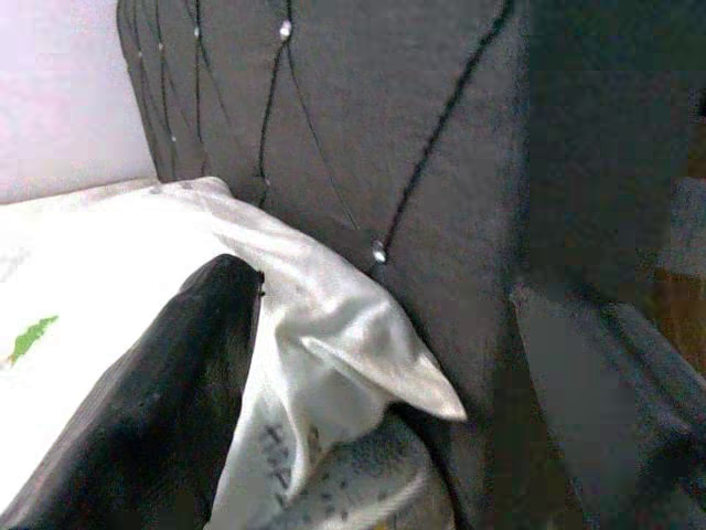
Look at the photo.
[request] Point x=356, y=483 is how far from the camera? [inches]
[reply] I'd say 13.7 in.
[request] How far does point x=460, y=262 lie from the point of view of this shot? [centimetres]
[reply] Roughly 28.8 cm.
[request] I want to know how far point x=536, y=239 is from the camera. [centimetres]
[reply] It's about 25.6 cm away.
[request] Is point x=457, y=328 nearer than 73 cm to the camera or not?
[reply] Yep.
